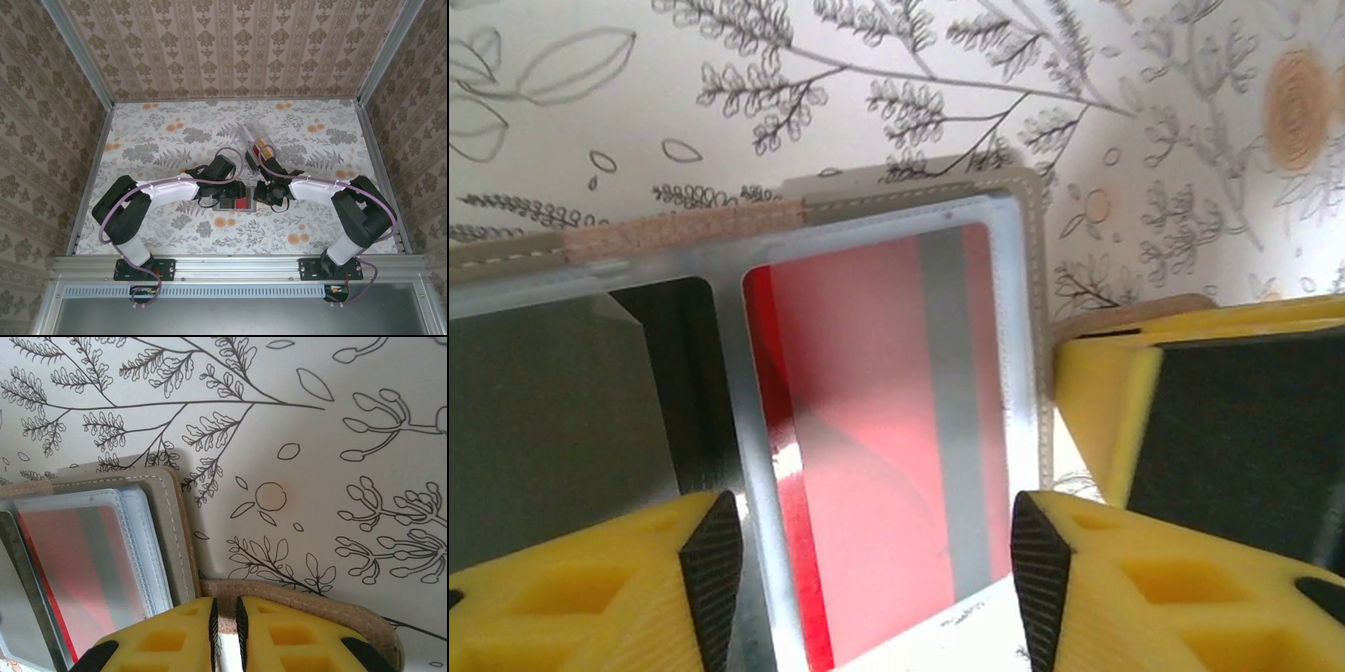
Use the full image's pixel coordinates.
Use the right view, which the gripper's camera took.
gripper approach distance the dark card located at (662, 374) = 1.7 centimeters.
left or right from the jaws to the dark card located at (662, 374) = Left.
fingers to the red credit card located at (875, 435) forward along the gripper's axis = 3.0 centimeters.
